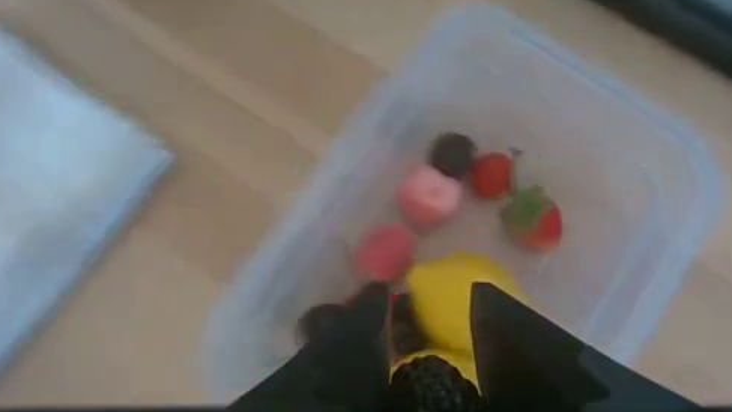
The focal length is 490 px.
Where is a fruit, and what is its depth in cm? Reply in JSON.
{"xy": [451, 151], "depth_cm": 24.7}
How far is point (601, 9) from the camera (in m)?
0.283
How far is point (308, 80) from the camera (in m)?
0.275
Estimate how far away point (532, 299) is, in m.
0.252
